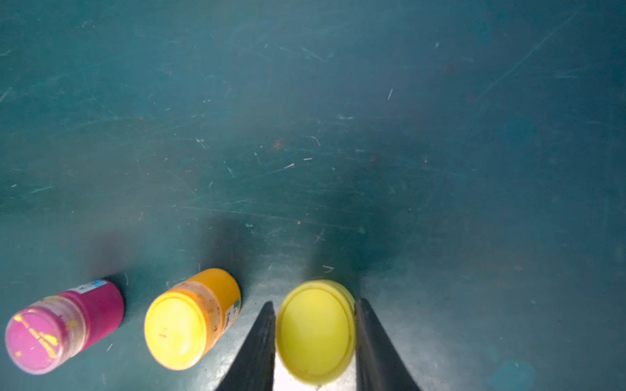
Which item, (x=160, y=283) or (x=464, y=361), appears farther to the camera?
(x=160, y=283)

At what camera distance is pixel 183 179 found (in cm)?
14.4

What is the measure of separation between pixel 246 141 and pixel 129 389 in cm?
16.6

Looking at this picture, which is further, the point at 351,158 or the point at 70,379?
the point at 70,379

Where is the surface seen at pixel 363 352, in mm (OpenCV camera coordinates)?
(17, 50, 81)

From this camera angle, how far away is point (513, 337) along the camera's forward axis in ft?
0.379

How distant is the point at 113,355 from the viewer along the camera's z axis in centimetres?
15.4

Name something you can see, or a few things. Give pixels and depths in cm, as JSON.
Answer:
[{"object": "capped pink jar", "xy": [61, 327], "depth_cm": 11.9}, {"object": "capped orange jar", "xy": [190, 319], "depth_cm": 10.6}]

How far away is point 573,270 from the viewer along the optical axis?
0.111 metres

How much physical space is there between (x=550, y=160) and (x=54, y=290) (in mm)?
307

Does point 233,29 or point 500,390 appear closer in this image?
point 500,390

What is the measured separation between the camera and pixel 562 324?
0.368 feet

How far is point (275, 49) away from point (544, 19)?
0.139m

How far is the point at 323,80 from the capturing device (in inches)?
5.09

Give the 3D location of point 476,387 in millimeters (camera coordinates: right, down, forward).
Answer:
(81, 88, 118)

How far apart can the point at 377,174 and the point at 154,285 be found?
152mm

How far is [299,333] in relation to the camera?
0.092 meters

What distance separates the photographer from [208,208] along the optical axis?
14.1 centimetres
